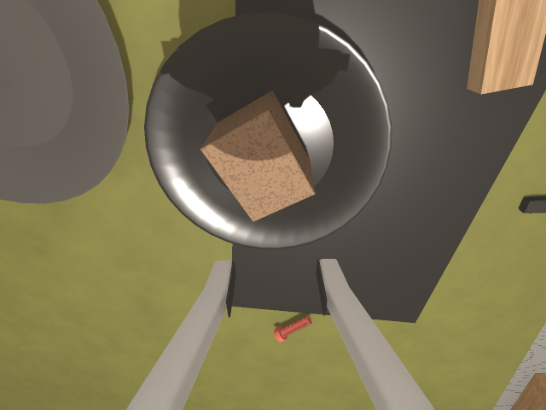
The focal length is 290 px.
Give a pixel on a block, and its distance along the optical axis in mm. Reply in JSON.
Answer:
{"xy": [506, 44], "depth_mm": 196}

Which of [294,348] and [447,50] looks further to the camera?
[294,348]

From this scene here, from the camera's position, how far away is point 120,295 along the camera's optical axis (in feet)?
1.259

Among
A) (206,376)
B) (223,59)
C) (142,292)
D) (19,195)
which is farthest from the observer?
(206,376)

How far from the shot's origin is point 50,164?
27.3cm

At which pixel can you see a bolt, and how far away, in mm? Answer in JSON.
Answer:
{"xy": [291, 328], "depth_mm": 383}

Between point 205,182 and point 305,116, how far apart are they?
0.110 metres

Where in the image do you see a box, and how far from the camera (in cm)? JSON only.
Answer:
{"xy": [260, 158], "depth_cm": 19.8}

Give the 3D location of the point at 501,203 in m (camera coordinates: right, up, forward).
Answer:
(0.224, 0.001, 0.286)

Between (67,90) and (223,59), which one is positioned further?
(67,90)

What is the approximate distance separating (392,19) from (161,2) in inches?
6.49

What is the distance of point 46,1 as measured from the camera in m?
0.205

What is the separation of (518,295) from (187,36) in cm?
45.3

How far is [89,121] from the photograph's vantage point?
24.9 centimetres

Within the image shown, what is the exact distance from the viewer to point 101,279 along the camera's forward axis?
14.55 inches

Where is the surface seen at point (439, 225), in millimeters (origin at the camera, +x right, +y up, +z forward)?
(171, -21, 300)

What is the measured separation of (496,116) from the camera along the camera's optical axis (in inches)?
9.46

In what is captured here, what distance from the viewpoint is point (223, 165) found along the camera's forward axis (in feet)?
0.663

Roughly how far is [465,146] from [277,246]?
19.2 centimetres

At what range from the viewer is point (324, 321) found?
15.57 inches

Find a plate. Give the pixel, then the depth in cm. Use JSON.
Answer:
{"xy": [312, 103], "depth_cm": 23.7}
